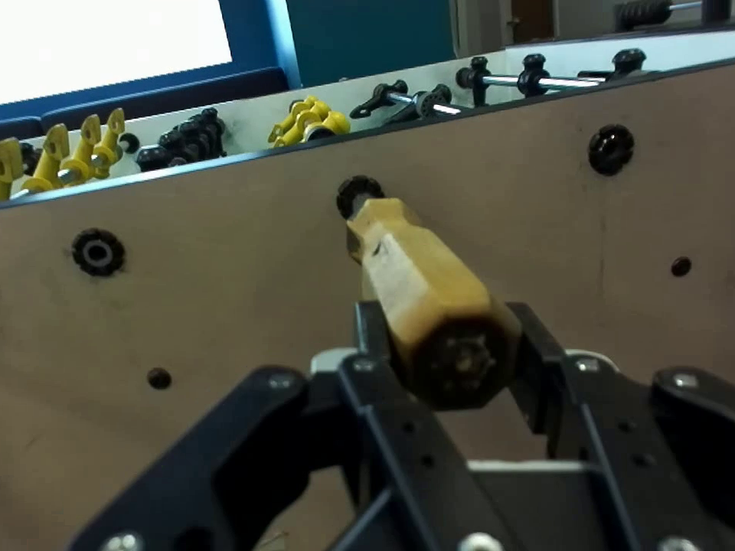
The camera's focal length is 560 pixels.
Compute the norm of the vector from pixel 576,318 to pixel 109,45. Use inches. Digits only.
111.0
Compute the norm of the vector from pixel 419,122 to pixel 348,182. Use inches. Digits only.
2.1
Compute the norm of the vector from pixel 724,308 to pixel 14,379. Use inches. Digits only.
17.6
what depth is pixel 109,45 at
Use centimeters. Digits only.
258.3
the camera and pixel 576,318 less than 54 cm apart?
Yes
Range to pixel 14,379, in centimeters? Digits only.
30.9
